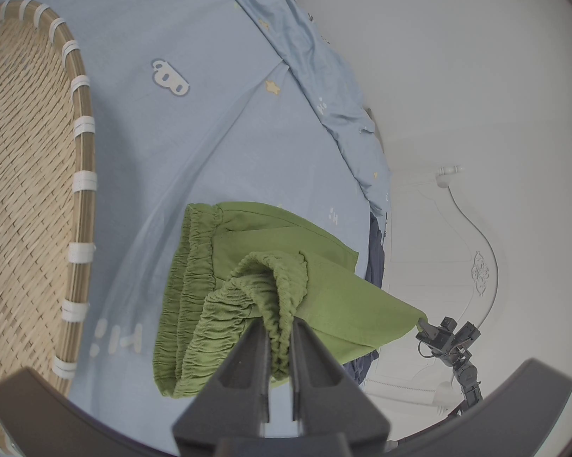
* **lens-to-pixel (208, 275) distance:** 142 mm.
* **distance from camera to pixel (428, 198):** 991 mm.
* **camera-to-pixel (286, 146) distance:** 294 mm.
* **camera-to-pixel (440, 233) distance:** 871 mm.
